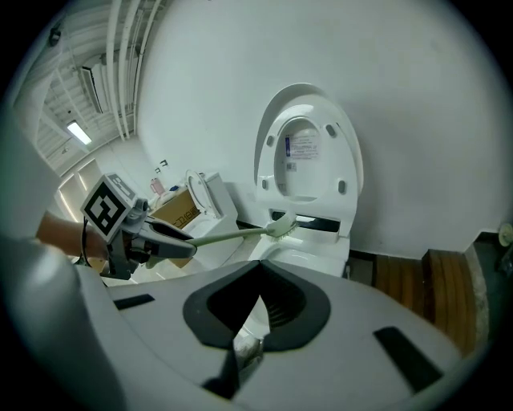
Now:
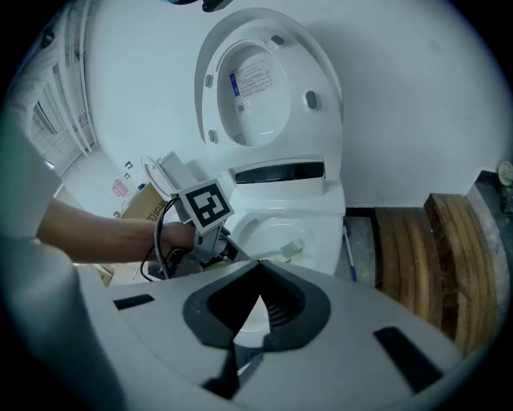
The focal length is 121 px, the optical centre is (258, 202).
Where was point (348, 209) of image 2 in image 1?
[353, 254]
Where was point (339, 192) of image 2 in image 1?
[346, 244]
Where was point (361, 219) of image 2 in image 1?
[365, 262]
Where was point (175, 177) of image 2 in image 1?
[216, 196]
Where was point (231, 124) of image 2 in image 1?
[279, 177]
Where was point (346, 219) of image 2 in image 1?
[351, 261]
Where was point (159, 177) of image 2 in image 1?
[202, 192]
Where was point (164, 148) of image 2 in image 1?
[207, 164]
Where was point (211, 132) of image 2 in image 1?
[264, 182]
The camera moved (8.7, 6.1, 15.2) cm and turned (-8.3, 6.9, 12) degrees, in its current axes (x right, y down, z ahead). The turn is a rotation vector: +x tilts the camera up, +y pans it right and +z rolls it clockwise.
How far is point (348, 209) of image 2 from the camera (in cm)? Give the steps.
Match in image 1: (353, 254)
Lens distortion: too large to triangulate
Depth ≈ 62.5 cm
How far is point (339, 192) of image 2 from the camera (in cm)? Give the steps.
Match in image 1: (346, 244)
Lens distortion: too large to triangulate
Depth ≈ 30.3 cm
